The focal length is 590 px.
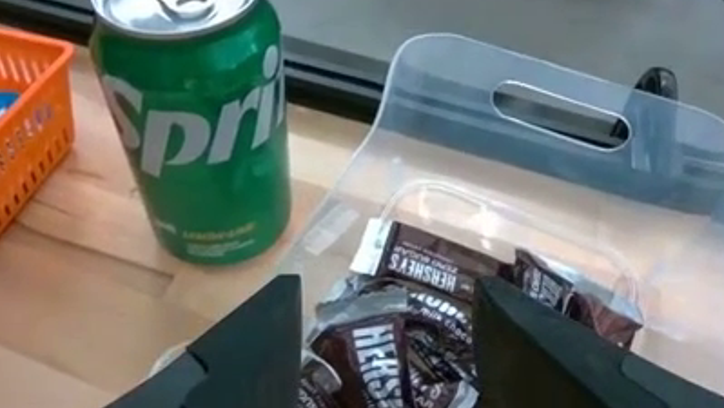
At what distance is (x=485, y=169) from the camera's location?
31.4cm

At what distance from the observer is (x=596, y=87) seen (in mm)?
238

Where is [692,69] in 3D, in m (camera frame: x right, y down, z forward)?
(0.950, -0.386, 1.721)

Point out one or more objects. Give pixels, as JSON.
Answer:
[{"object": "clear basket", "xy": [677, 174]}]

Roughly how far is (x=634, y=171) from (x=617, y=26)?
5.898 feet

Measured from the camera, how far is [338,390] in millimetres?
198

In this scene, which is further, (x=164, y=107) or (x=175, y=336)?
(x=175, y=336)

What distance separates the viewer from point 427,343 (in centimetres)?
22.4

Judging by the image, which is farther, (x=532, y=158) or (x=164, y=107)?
(x=532, y=158)

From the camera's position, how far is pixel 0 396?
0.224 meters

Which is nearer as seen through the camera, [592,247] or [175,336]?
[175,336]

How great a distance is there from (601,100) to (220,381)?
0.215 metres

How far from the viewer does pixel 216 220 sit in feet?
0.771

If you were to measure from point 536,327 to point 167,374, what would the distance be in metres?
0.050

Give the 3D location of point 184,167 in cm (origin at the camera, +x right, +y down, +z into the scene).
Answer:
(-6.3, -1.3, 20.9)

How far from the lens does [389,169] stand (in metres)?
0.308

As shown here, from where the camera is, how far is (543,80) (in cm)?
24.5

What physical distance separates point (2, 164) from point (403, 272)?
0.587 feet
